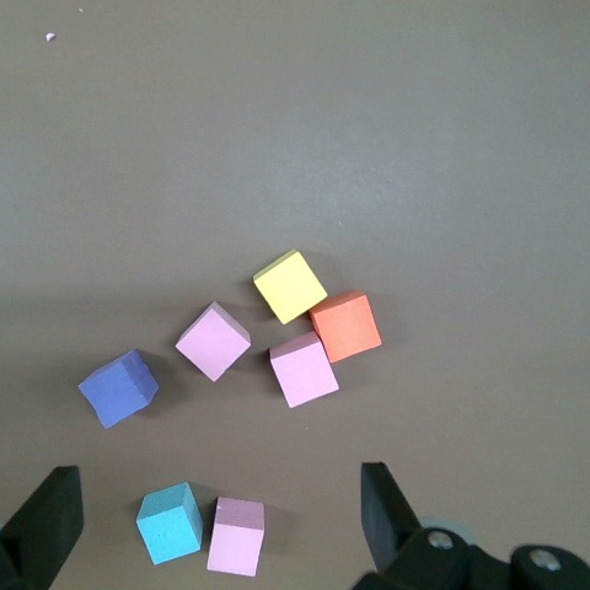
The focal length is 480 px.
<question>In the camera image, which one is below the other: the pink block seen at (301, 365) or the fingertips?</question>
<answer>the fingertips</answer>
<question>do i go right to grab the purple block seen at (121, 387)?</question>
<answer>no</answer>
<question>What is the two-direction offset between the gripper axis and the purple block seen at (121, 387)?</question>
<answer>13.3 centimeters to the left; 8.3 centimeters down</answer>
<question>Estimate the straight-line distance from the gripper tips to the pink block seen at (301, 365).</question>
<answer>about 36.7 centimeters</answer>
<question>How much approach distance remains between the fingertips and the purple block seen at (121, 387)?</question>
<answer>about 35.8 centimeters</answer>
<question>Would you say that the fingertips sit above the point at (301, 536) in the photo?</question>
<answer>yes</answer>
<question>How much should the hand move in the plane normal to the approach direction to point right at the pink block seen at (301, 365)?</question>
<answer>6.7 centimeters to the right; 5.8 centimeters down</answer>
